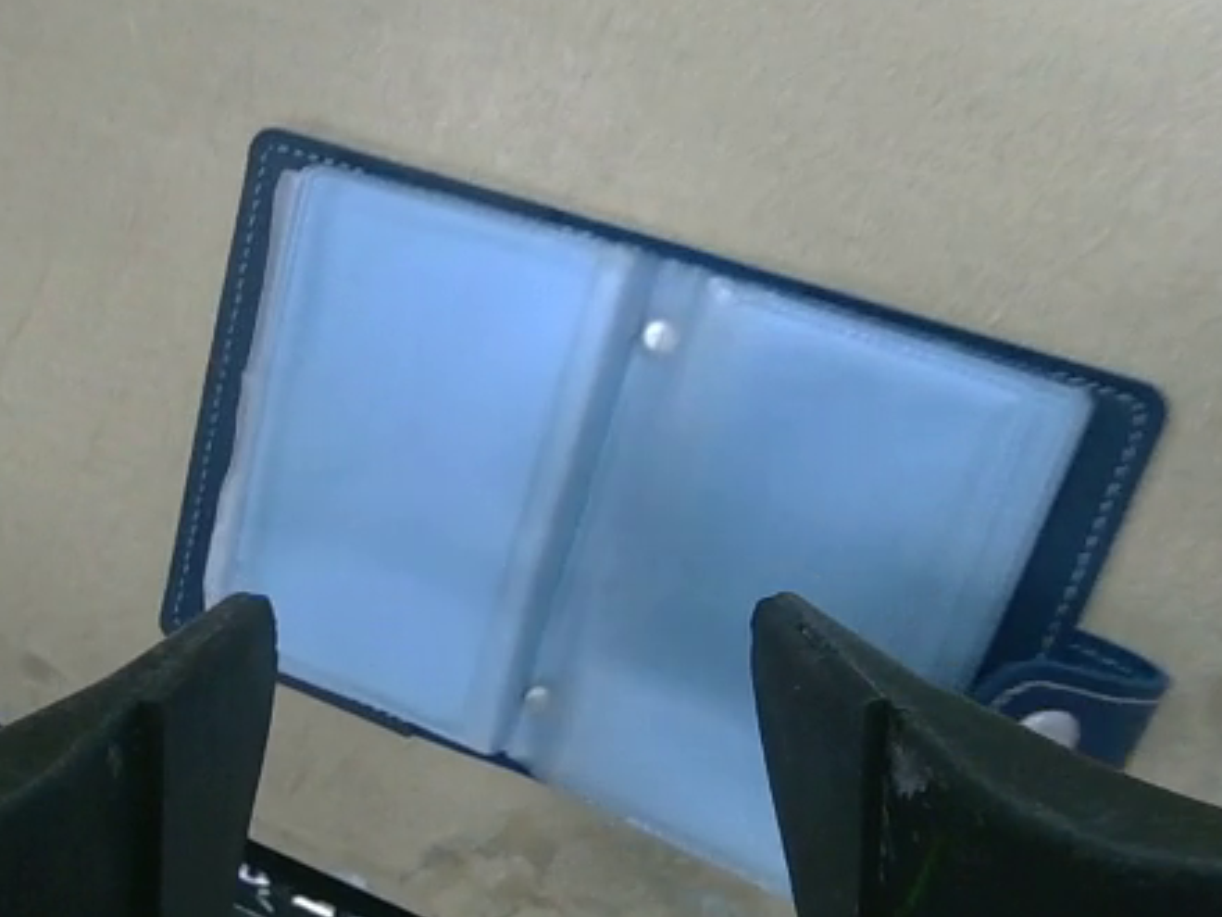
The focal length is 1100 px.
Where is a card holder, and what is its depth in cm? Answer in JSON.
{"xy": [517, 448], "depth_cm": 19.4}
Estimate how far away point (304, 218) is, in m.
0.196
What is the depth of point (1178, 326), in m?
0.166
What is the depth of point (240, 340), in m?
0.211
